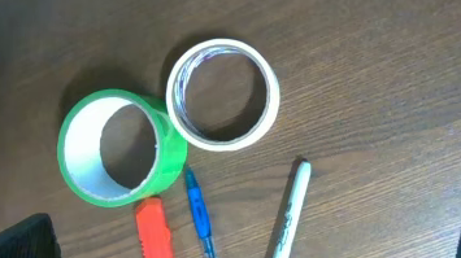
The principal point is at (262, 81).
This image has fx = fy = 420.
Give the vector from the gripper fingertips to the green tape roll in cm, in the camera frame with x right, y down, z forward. -14.0, 4.4, 24.3
